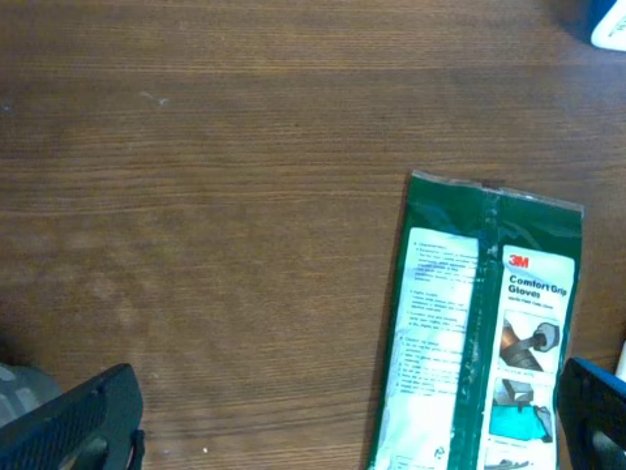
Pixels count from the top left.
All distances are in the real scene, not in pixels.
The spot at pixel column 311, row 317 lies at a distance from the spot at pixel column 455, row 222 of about 5.1 in.
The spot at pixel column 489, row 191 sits 12.6 in from the camera.
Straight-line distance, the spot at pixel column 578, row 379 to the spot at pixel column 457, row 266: 8.9 in.
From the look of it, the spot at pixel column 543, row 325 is 11.6 in from the camera.
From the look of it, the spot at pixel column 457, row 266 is 11.9 in from the camera.
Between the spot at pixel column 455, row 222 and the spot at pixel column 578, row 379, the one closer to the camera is the spot at pixel column 578, row 379.
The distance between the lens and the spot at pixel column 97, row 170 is 13.0 in.
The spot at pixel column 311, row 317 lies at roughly 12.3 in from the camera.
